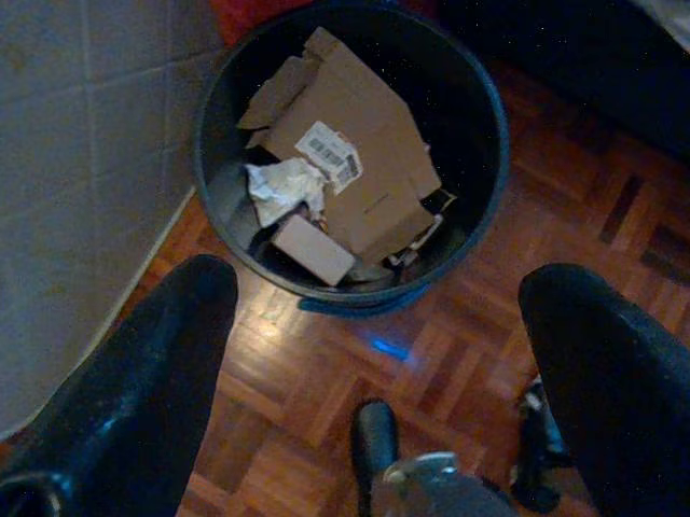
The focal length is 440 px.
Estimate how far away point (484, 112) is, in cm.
44.0
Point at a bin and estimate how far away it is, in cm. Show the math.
Location: (446, 86)
Opposite edges: (213, 83), (489, 221)
Apparent size = sqrt((489 - 213)^2 + (221 - 83)^2) = 309 px
Real size ≈ 31.2 cm
Depth = focal length * real size / apparent size = 440 * 31.2 / 309 = 44.4 cm
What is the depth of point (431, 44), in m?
0.442
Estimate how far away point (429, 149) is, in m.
0.525
